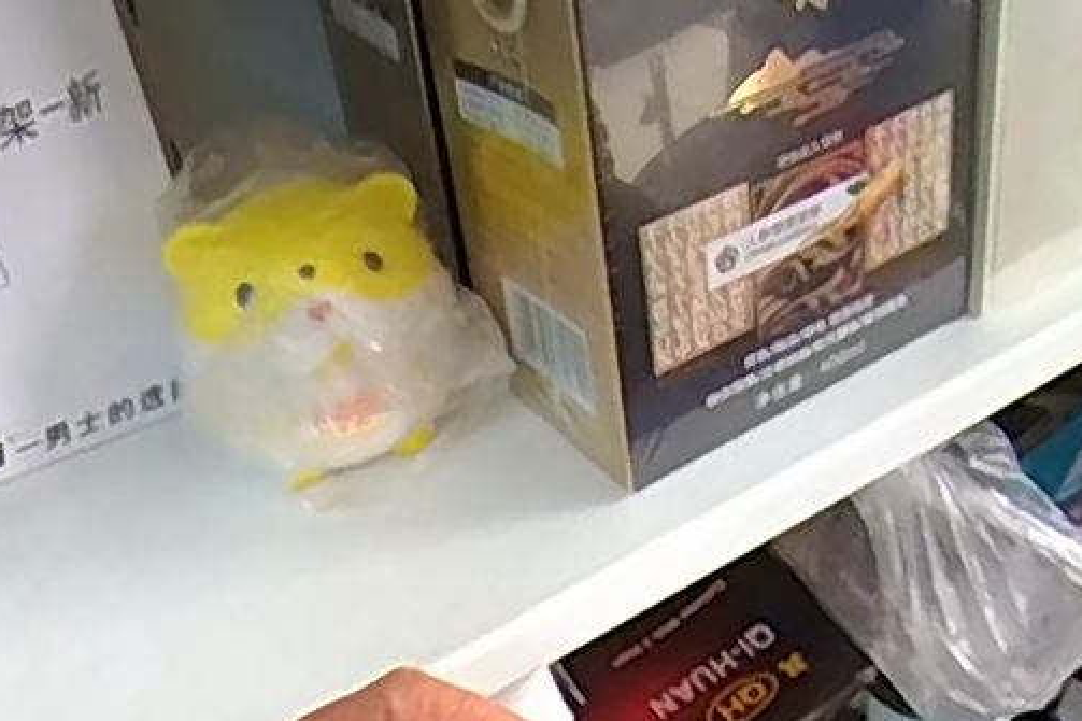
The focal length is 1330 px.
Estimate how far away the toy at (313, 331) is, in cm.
38.6
